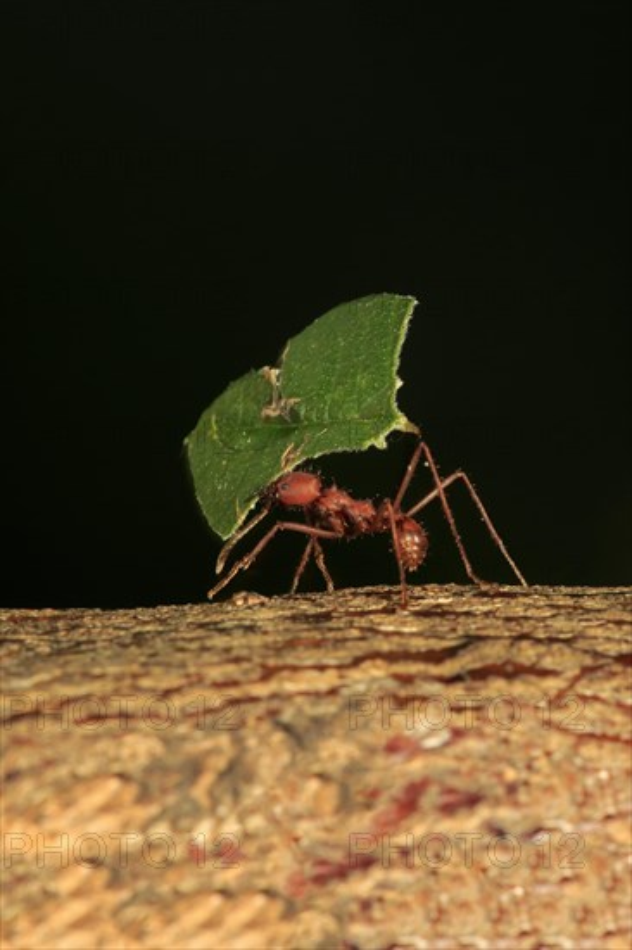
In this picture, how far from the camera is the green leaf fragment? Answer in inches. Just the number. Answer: 5.0
